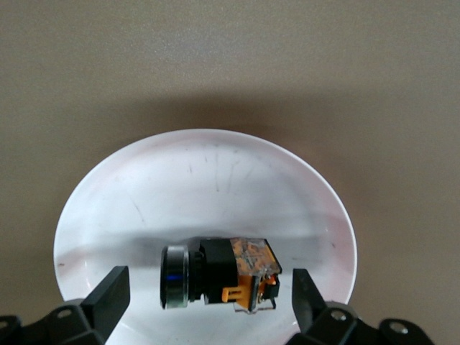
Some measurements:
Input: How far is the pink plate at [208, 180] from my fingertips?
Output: The fingertips are 0.056 m from the pink plate at [208, 180].
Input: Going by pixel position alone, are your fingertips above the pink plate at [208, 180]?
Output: No.
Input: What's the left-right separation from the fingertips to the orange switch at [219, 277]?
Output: Should be 0.004 m right.
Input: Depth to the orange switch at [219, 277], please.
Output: Roughly 0.154 m.
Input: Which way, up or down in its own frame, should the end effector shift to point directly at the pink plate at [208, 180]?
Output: For pointing at the pink plate at [208, 180], the required vertical shift in the gripper's own frame is up.
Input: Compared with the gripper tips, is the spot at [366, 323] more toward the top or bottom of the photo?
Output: The spot at [366, 323] is nearer the bottom of the photo than the gripper tips.
